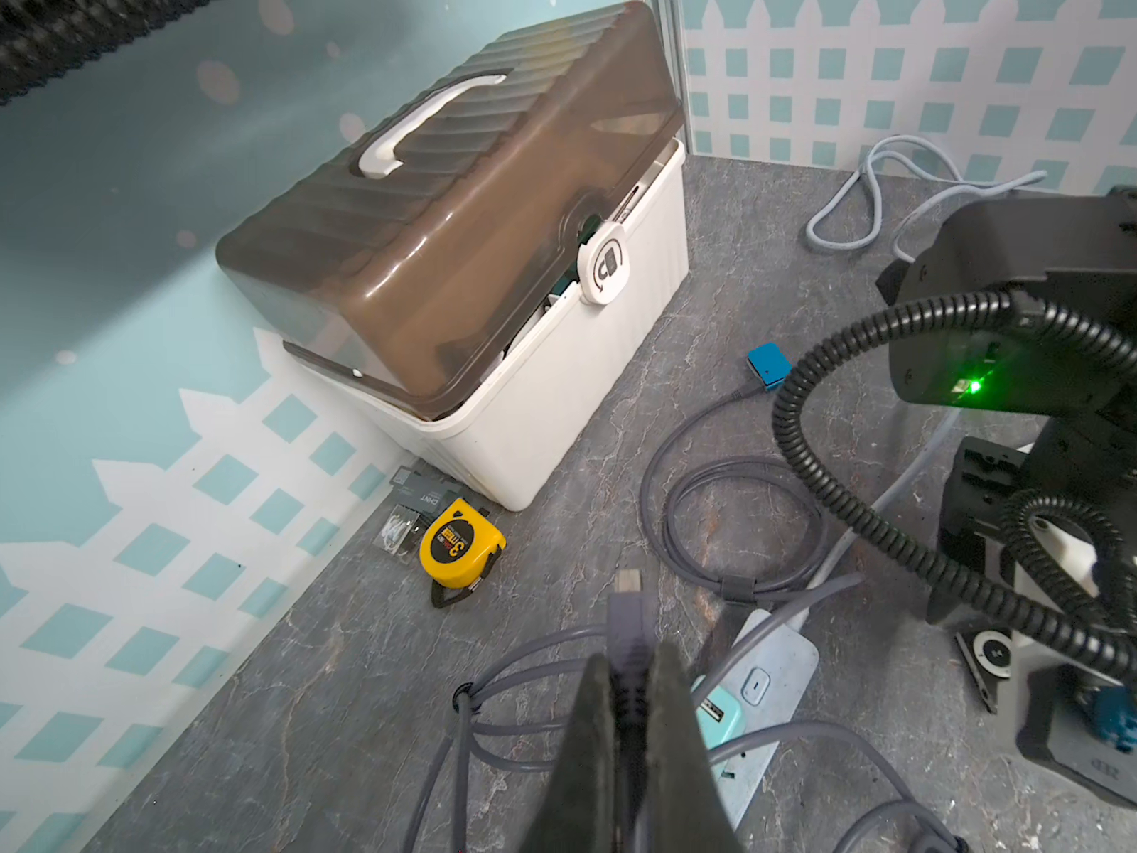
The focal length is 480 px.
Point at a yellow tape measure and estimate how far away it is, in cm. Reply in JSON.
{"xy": [462, 543], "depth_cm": 36.6}
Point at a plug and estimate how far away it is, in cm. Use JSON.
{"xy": [770, 365], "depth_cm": 42.0}
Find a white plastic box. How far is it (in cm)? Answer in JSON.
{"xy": [500, 442], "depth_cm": 33.3}
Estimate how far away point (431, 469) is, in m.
0.442
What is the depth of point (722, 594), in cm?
32.1
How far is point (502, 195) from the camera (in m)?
0.283
